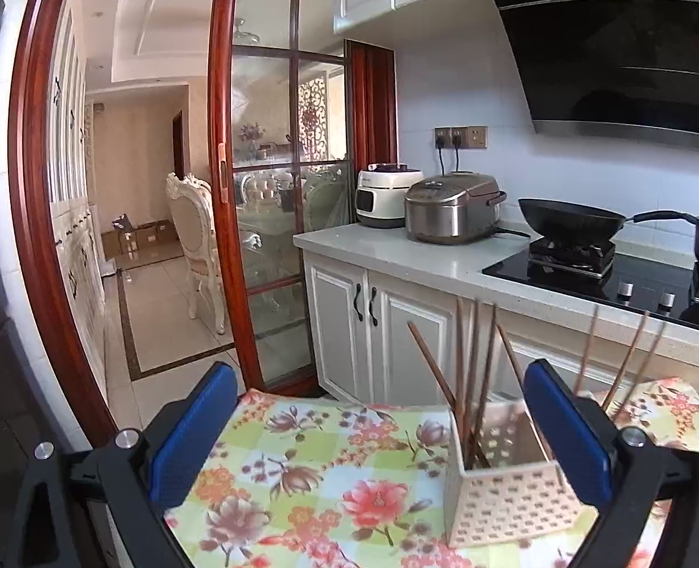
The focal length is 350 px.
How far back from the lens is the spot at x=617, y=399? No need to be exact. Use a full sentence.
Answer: The distance from the camera to the spot at x=617, y=399 is 0.43 m.
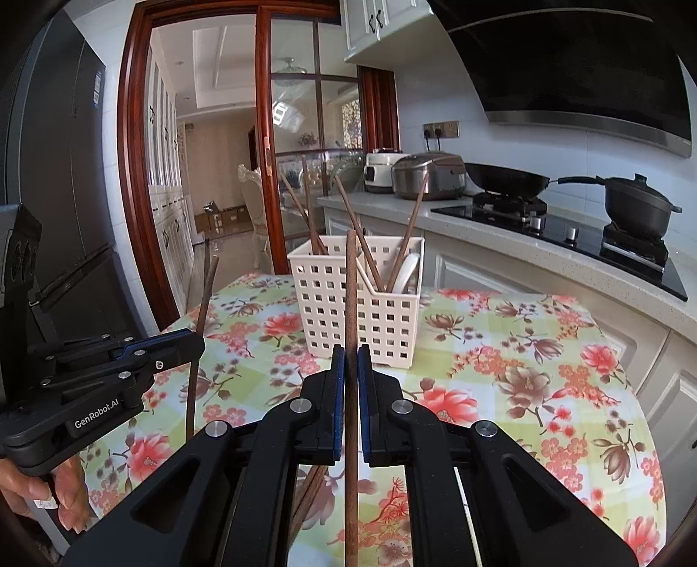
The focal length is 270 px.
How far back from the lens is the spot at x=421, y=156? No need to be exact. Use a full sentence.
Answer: The distance from the camera to the spot at x=421, y=156 is 1.03 m.
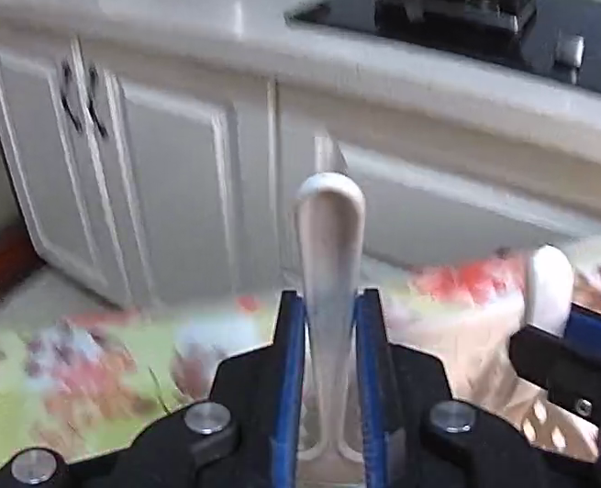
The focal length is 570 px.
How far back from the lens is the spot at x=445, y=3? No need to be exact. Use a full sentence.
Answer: The distance from the camera to the spot at x=445, y=3 is 0.71 m.
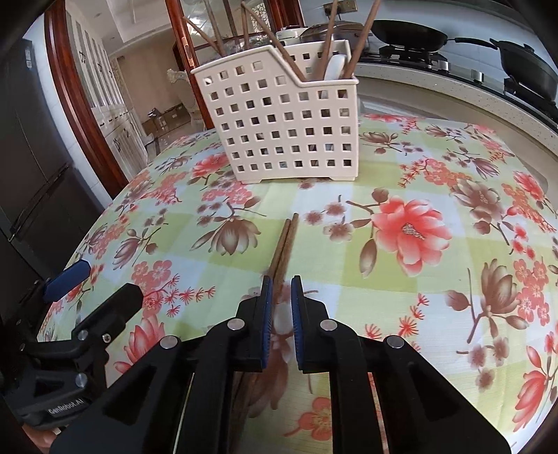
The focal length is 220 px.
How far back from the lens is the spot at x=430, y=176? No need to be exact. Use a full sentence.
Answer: The distance from the camera to the spot at x=430, y=176 is 0.20 m.
